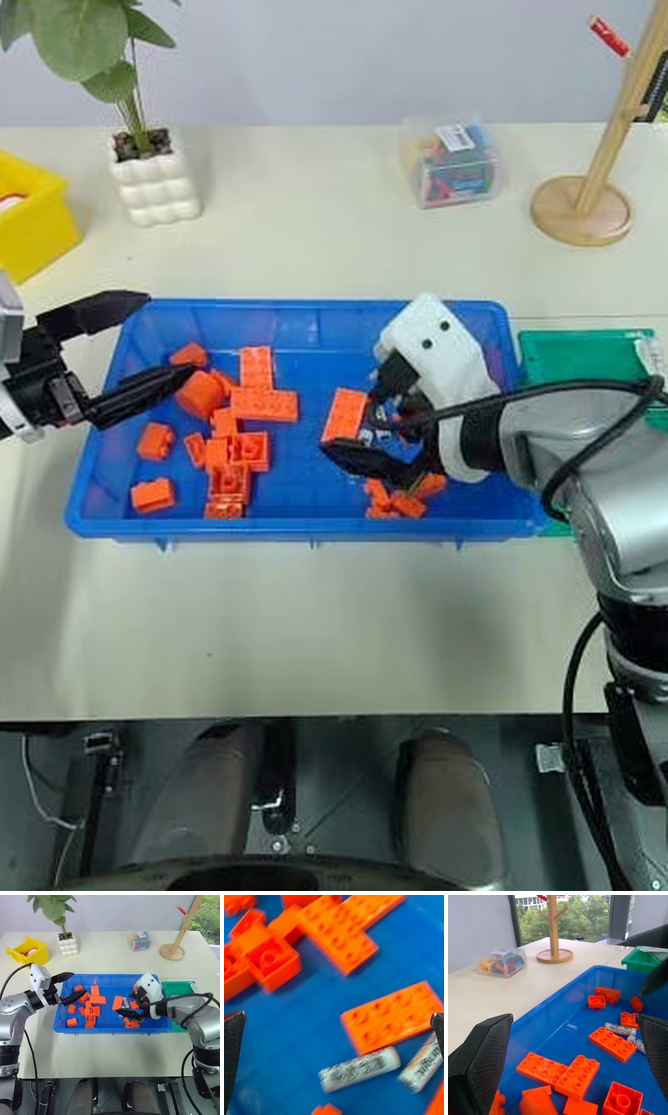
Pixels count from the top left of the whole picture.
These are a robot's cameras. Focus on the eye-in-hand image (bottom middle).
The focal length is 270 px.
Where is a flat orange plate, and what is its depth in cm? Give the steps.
Pixel: (393, 1015)
Edge pixels: (349, 1036), (440, 999)
Apparent size = √((440 - 349)² + (1036 - 999)²) = 98 px
Real size ≈ 6.4 cm
Distance = focal length × real size / apparent size = 270 × 6.4 / 98 = 17.6 cm
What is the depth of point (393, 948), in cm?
20.3
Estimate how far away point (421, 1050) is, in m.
0.160
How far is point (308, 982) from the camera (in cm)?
19.5
